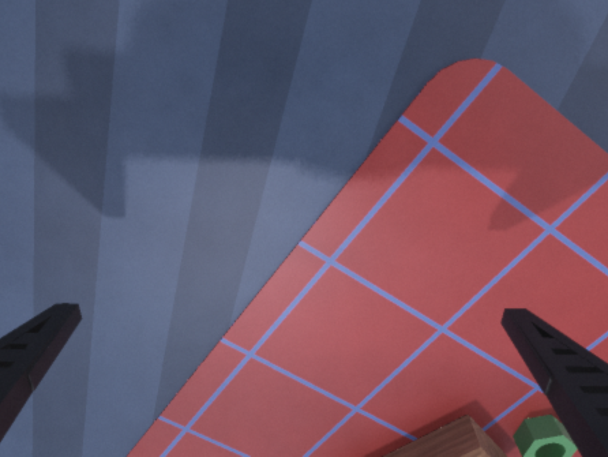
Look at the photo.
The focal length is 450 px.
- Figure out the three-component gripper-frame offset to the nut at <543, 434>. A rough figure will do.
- 3 inches to the right; 3 inches down; 1 inch forward
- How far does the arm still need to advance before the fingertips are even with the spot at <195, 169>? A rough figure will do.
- Roughly 1 inch
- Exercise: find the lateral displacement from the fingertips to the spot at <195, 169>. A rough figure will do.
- 1 inch to the left
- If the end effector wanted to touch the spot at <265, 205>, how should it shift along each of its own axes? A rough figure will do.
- 0 inches to the left; 1 inch up; 1 inch forward
